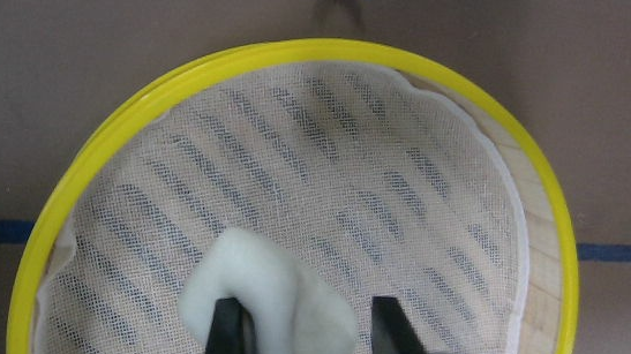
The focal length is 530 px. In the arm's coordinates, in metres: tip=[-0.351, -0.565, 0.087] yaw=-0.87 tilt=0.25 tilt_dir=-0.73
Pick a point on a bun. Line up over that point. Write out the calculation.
Bun: at (291, 304)
Going straight down, the gripper lands at: (299, 323)
Offset right in the image: about -0.004 m
Offset up in the image: about 0.007 m
Image right, in the arm's axes = (cos(yaw), sin(yaw)) = (cos(-0.87), sin(-0.87)) = (0.645, -0.764)
Image up, in the arm's axes = (-sin(yaw), cos(yaw)) = (0.764, 0.645)
Move = offset right * image right + offset up * image up = -0.004 * (0.645, -0.764) + 0.007 * (0.764, 0.645) = (0.003, 0.008) m
Target = tip + move = (-0.351, -0.565) + (0.003, 0.008) = (-0.348, -0.557) m
Length of the move = sqrt(0.003^2 + 0.008^2) = 0.009 m
Lined up already (within 0.02 m)? 0.009 < 0.02, so yes
